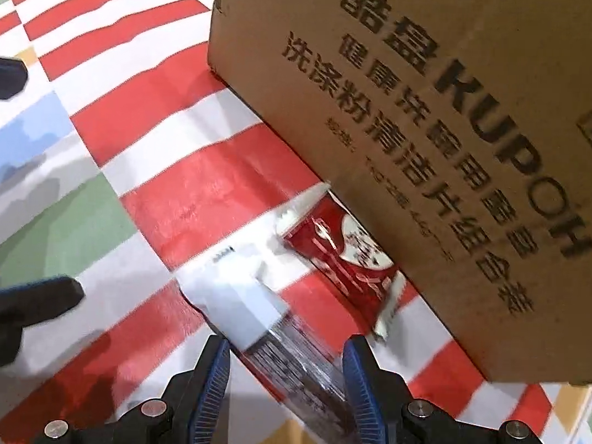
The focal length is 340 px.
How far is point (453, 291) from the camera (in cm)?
12.8
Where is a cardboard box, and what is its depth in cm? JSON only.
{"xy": [451, 42], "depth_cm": 6.6}
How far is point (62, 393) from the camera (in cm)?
10.5
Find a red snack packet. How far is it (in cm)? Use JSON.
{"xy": [325, 234], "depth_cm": 13.1}
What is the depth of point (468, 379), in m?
0.146
